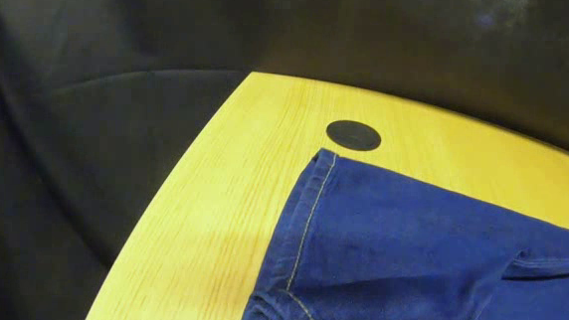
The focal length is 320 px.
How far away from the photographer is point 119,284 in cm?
16.2

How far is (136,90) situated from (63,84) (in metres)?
0.120

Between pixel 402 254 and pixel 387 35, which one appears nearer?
pixel 402 254

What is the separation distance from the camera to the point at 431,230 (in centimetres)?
21.3

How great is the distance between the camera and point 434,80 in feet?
1.240

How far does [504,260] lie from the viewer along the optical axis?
0.185 meters

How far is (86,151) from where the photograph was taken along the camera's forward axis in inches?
17.39

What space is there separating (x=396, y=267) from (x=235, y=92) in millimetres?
283

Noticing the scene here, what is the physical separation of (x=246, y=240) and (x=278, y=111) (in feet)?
0.607

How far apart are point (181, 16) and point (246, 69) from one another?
4.84 inches

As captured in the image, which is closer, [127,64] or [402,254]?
[402,254]

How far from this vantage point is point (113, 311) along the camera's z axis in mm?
146

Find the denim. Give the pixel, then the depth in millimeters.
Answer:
(426, 277), 174 millimeters

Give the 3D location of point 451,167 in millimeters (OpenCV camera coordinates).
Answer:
(174, 3, 302)

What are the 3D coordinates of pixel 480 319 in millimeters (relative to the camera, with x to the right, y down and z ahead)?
(127, 111, 151)

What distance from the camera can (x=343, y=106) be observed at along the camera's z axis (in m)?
0.368

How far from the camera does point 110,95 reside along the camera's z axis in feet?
1.335

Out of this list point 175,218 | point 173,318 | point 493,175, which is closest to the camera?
point 173,318
